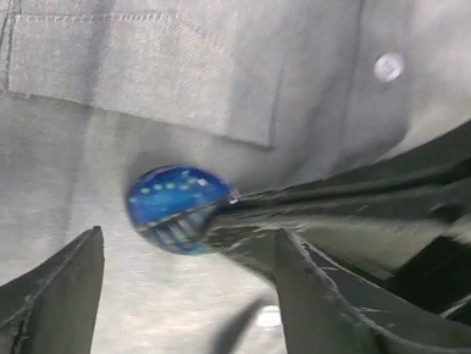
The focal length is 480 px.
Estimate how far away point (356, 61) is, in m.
0.217
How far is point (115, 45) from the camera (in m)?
0.150
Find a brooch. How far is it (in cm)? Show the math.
Location: (178, 209)
Edge pixels: (153, 243), (198, 168)
Apparent size = sqrt((198 - 153)^2 + (243 - 168)^2) = 87 px
Physical size ≈ 3.2 cm
Distance from the camera = focal length * physical size / apparent size = 480 * 3.2 / 87 = 17.7 cm
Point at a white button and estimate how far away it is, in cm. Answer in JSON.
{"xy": [389, 67], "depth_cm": 22.7}
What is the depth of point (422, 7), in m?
0.231
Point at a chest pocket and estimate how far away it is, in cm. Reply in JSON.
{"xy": [154, 67], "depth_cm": 16.0}
